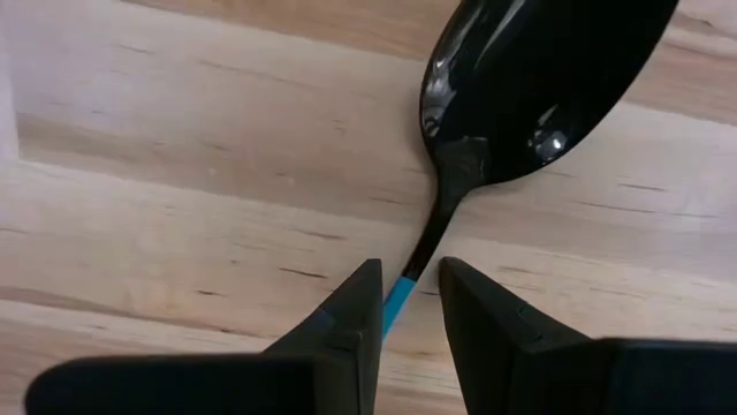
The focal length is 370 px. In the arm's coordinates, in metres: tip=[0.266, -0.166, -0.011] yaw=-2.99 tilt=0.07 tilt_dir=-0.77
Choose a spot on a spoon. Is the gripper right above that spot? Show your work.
Spoon: pixel (518, 93)
Spot straight below the gripper: (411, 269)
Offset right in the image ≈ 0.022 m
Offset up in the image ≈ 0.050 m
Image right, in the arm's axes = (cos(yaw), sin(yaw)) = (cos(-2.99), sin(-2.99)) = (-0.989, -0.151)
Image up, in the arm's axes = (-sin(yaw), cos(yaw)) = (0.151, -0.989)
Move = offset right · image right + offset up · image up = 0.022 · (-0.989, -0.151) + 0.050 · (0.151, -0.989) = (-0.014, -0.053) m
Target = tip + move = (0.266, -0.166) + (-0.014, -0.053) = (0.252, -0.219) m
Length of the move = √((-0.014)² + (-0.053)²) = 0.055 m
Lined up (within 0.02 m)? 0.055 ≥ 0.02, so no
